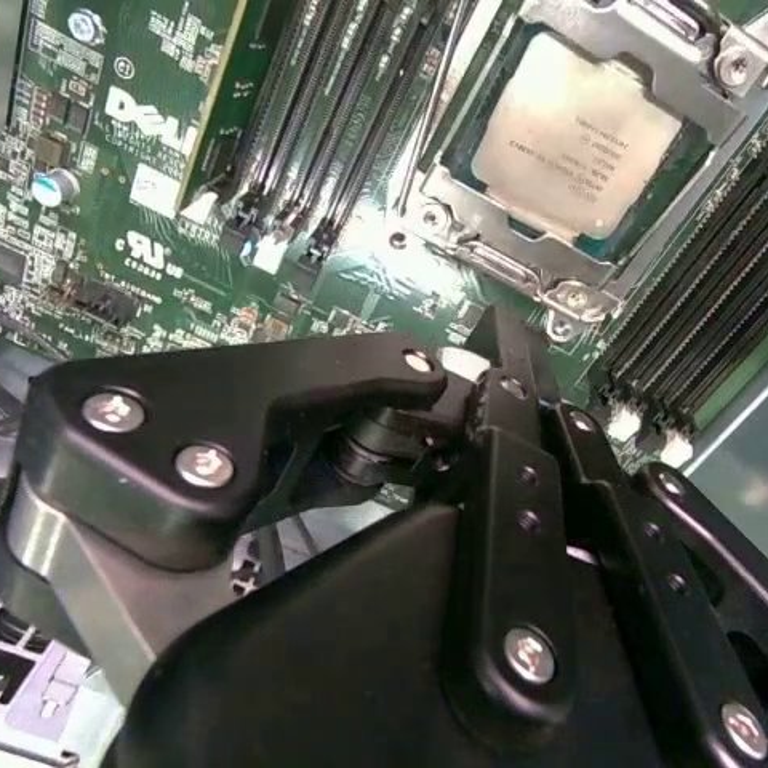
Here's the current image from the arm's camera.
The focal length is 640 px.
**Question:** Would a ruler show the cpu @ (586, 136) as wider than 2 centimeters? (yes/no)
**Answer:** yes

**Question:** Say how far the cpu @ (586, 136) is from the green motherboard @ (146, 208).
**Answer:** It comes to 126 millimeters.

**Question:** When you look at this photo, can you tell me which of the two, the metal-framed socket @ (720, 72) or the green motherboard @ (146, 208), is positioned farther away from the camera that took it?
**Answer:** Looks like the green motherboard.

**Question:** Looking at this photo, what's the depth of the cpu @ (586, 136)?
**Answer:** 160 millimeters, roughly.

